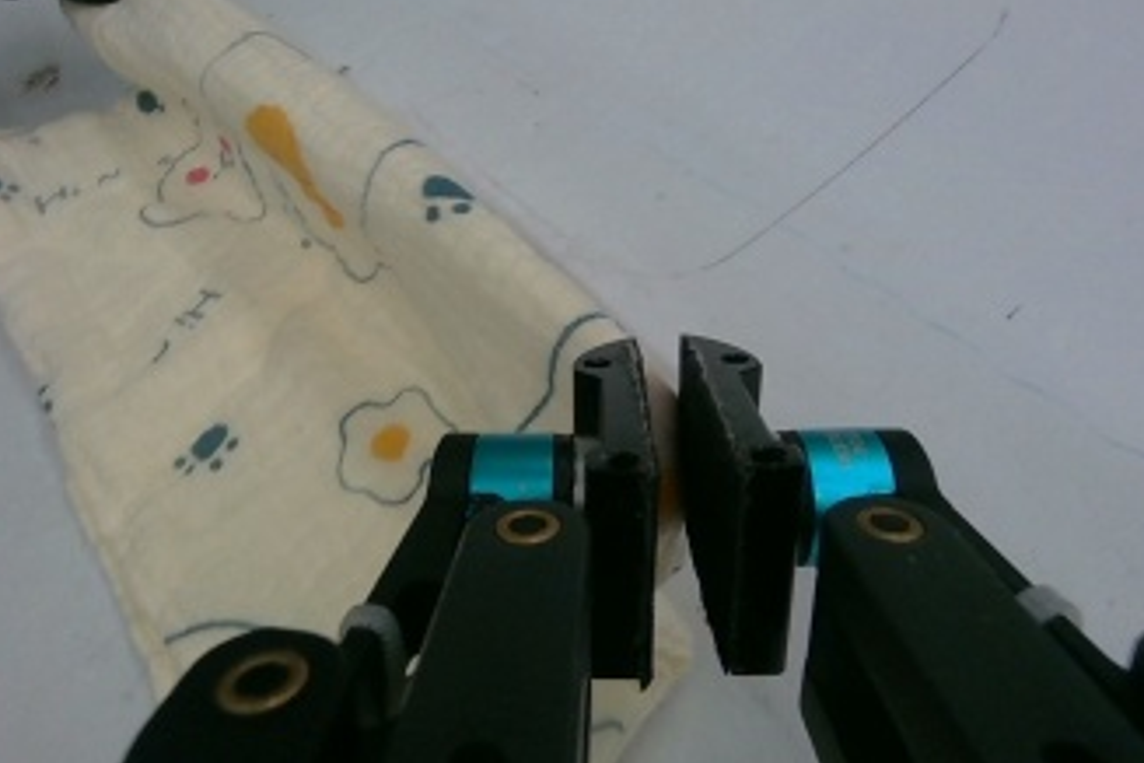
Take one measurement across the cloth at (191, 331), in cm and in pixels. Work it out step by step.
Real span ≈ 12.2 cm
Edge pixels: (59, 448), (411, 138)
Apparent span = √((411 − 59)² + (448 − 138)²) = 469 px
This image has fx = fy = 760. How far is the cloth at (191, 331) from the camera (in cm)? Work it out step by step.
Distance = focal length × real span / apparent span = 760 × 12.2 / 469 = 19.8 cm
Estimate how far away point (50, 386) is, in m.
0.207
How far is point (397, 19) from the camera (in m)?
0.278
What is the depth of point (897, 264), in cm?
17.1
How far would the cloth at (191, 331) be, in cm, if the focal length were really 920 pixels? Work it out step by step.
Distance = focal length × real span / apparent span = 920 × 12.2 / 469 = 23.9 cm
